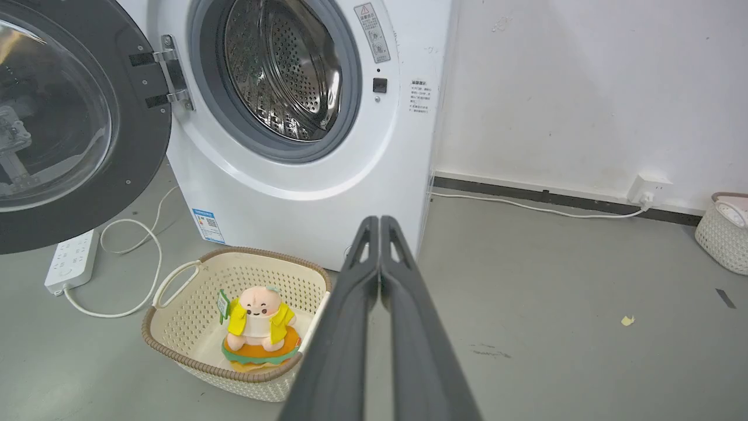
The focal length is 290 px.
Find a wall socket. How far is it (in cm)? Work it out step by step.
Location: (650, 183)
Opposite edges: (631, 187), (669, 193)
Span in the image = sqrt((669 - 631)**2 + (193 - 187)**2) = 38 px
Actual span ~ 11.6 cm
Depth = focal length * actual span / span in the image = 290 * 11.6 / 38 = 88.5 cm
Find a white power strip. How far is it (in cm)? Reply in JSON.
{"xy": [71, 268], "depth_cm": 73.1}
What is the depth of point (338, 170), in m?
0.573
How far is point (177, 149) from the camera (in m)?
0.647
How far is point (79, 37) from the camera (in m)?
0.416
